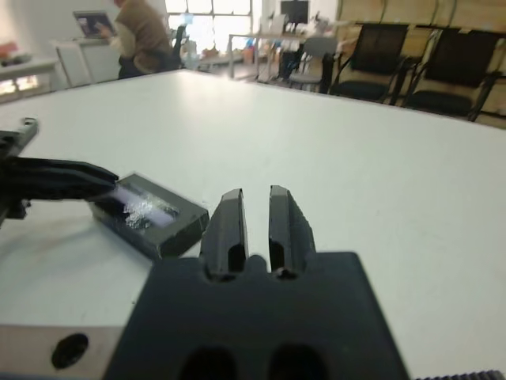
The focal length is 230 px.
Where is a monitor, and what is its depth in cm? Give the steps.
Location: (297, 16)
Opposite edges: (281, 12), (308, 12)
Apparent size = 308 − 281 = 27 px
Real size ≈ 37.4 cm
Depth = focal length × real size ÷ apparent size = 230 × 37.4 ÷ 27 = 318.6 cm
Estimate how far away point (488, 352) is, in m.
0.140
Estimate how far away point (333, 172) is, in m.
0.310
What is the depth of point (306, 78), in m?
2.240
